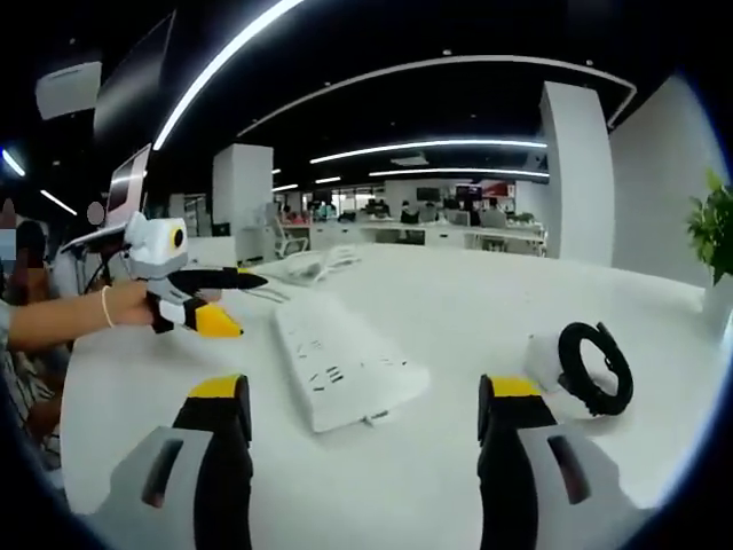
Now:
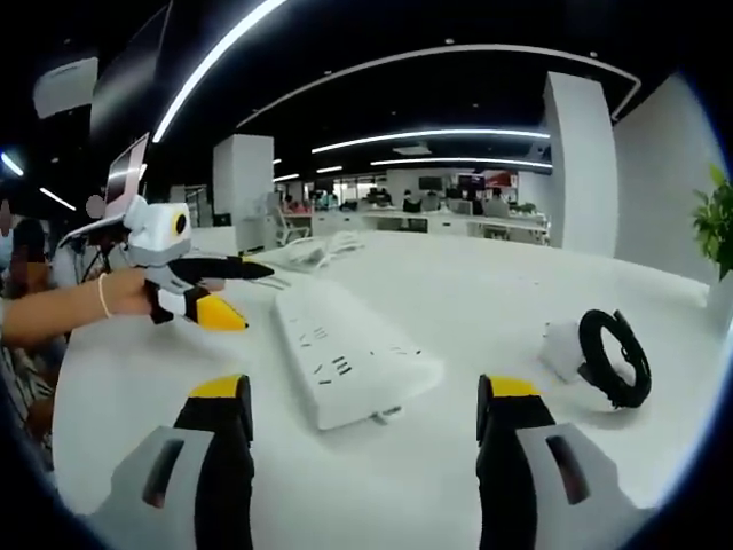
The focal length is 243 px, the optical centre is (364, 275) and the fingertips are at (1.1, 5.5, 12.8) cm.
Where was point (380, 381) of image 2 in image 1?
[369, 388]
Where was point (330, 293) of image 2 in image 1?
[327, 306]
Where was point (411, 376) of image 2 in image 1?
[399, 385]
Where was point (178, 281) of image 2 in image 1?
[177, 292]
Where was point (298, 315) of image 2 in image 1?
[296, 327]
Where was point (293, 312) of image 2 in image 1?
[292, 325]
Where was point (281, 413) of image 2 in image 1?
[280, 417]
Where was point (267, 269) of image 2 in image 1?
[263, 280]
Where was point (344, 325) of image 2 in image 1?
[339, 337]
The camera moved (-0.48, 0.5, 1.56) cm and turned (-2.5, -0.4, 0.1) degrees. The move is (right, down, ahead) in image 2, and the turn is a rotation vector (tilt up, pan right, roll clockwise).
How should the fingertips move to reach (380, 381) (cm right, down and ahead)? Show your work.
Same point in image 1: (369, 388)
Lens distortion: small
Corrected for the turn = (369, 388) rotated by (2.5, 0.4, -0.1) degrees = (371, 375)
Disparity in x = 371 - 380 = -9 px, too small to triangulate
Depth ≈ 14.3 cm
Right of the camera ≈ 1.0 cm
Down from the camera ≈ 6.7 cm
Offset = (right, down, depth) - fingertips = (1.0, 6.7, 14.3) - (1.1, 5.5, 12.8) = (-0.1, 1.2, 1.5) cm
Between the fingers? no
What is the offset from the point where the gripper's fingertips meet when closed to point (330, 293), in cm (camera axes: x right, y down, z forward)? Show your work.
Same point in image 1: (327, 306)
Lens distortion: small
Corrected for the turn = (327, 306) rotated by (2.5, 0.4, -0.1) degrees = (329, 295)
Disparity in y = 295 - 293 = 2 px, too small to triangulate
Depth ≈ 27.8 cm
Right of the camera = (x - centre x) × depth / focal length = (330 - 364) × 27.8 / 243 = -3.9 cm
Down from the camera = (y - centre y) × depth / focal length = (293 - 275) × 27.8 / 243 = 2.1 cm
Offset = (right, down, depth) - fingertips = (-3.9, 2.1, 27.8) - (1.1, 5.5, 12.8) = (-5.0, -3.4, 15.0) cm
Between the fingers? no
